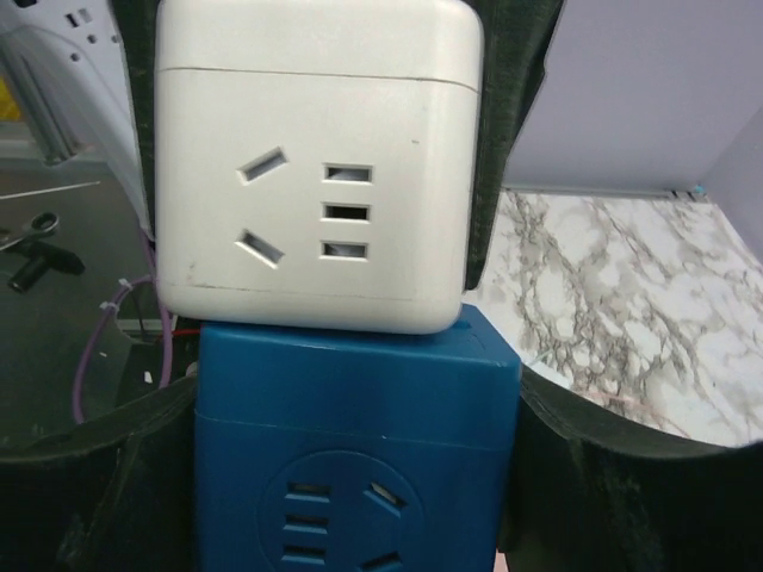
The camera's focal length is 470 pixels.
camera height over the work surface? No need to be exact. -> The camera is 47 cm above the work surface.
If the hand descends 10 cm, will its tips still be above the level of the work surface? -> yes
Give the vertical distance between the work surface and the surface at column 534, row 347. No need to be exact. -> Relative to the work surface, the height of the surface at column 534, row 347 is 0 cm.
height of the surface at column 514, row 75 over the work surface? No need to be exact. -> Relative to the work surface, the height of the surface at column 514, row 75 is 42 cm.
